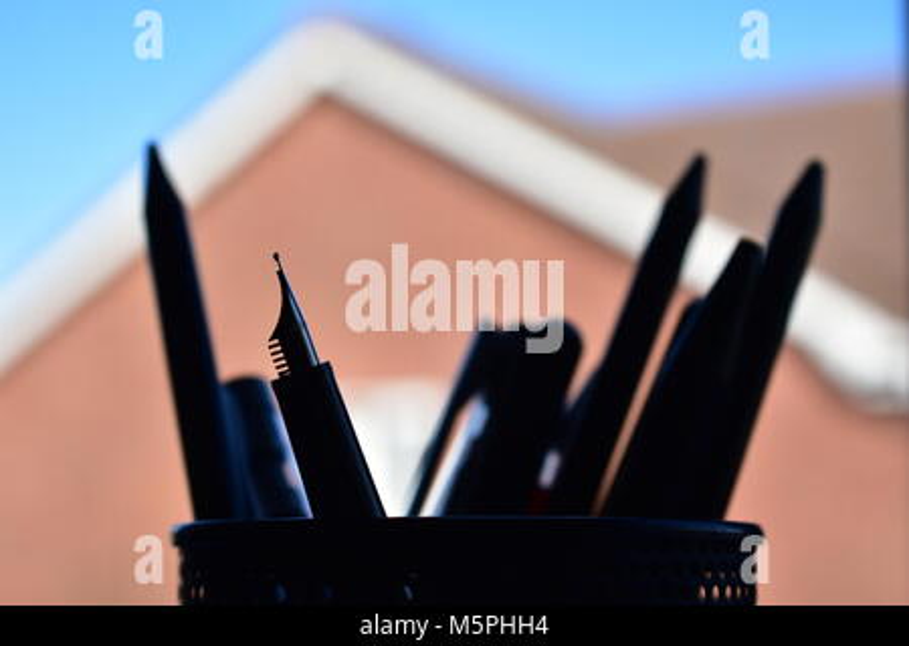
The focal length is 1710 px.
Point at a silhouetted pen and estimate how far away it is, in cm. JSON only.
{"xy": [190, 356], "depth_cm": 29.5}
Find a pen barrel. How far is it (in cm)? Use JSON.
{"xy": [326, 447], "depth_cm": 25.5}
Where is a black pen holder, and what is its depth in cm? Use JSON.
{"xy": [465, 562], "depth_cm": 25.5}
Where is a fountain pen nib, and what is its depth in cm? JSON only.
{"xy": [289, 334], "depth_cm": 25.3}
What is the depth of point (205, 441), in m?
0.295
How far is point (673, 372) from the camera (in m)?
0.286
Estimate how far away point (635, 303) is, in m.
0.302
